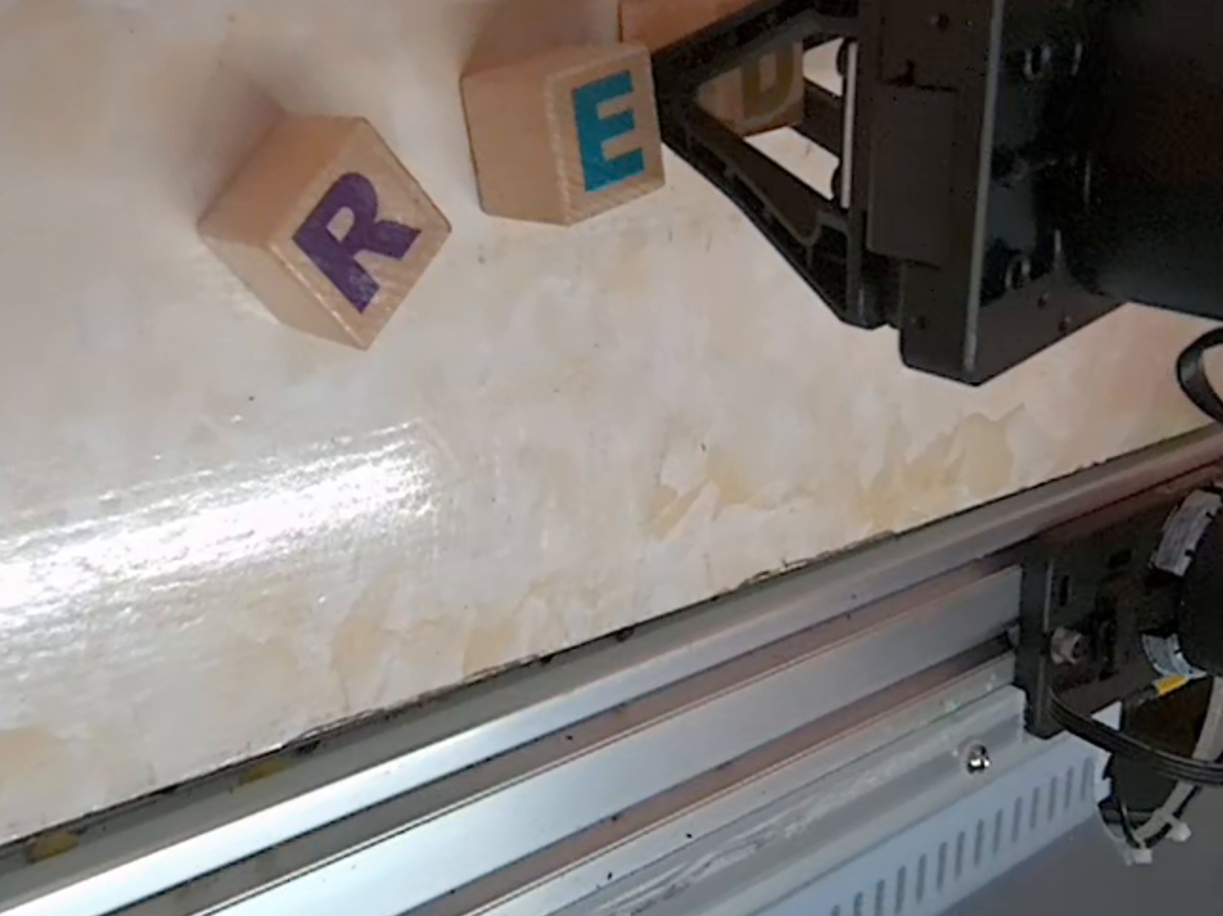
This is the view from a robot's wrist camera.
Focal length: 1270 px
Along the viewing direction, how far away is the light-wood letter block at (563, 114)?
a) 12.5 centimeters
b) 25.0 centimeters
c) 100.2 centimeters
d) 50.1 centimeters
b
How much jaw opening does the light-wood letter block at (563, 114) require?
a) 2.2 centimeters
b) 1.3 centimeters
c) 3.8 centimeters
c
